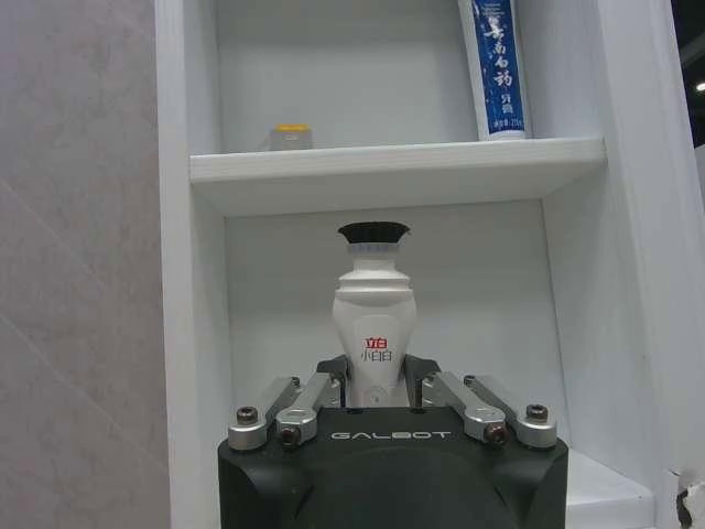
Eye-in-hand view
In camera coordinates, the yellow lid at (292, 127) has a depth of 326 millimetres.
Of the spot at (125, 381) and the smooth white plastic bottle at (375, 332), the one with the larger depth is the spot at (125, 381).
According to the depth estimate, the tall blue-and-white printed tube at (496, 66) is 324 millimetres from the camera.
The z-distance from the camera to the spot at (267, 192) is 289 millimetres.
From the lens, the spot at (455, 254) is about 357 millimetres away.
